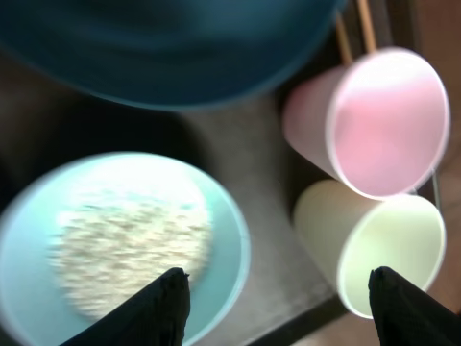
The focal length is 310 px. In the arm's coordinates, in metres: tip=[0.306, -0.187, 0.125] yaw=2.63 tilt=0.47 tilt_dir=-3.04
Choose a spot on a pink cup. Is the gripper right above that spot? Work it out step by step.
Pink cup: at (367, 113)
Going straight down, the gripper lands at: (211, 201)
Offset right in the picture ~ 0.104 m
Offset up in the picture ~ 0.050 m
Picture right, in the arm's axes = (cos(yaw), sin(yaw)) = (cos(2.63), sin(2.63)) = (-0.872, 0.490)
Picture up, in the arm's axes = (-sin(yaw), cos(yaw)) = (-0.490, -0.872)
Move = offset right * picture right + offset up * picture up = 0.104 * (-0.872, 0.490) + 0.050 * (-0.490, -0.872) = (-0.115, 0.007) m
Goal = tip + move = (0.306, -0.187) + (-0.115, 0.007) = (0.191, -0.180) m
Length of the move = sqrt((-0.115)**2 + 0.007**2) = 0.115 m
Lined up (within 0.02 m)? 0.115 >= 0.02, so no
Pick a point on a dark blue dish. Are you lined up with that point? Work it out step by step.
Dark blue dish: at (160, 54)
Going straight down, the gripper lands at: (211, 201)
Offset right in the picture ~ -0.022 m
Offset up in the picture ~ 0.085 m
Picture right, in the arm's axes = (cos(yaw), sin(yaw)) = (cos(2.63), sin(2.63)) = (-0.872, 0.490)
Picture up, in the arm's axes = (-sin(yaw), cos(yaw)) = (-0.490, -0.872)
Move = offset right * picture right + offset up * picture up = -0.022 * (-0.872, 0.490) + 0.085 * (-0.490, -0.872) = (-0.022, -0.085) m
Goal = tip + move = (0.306, -0.187) + (-0.022, -0.085) = (0.284, -0.272) m
Length of the move = sqrt((-0.022)**2 + (-0.085)**2) = 0.088 m
Lined up (within 0.02 m)? 0.088 >= 0.02, so no
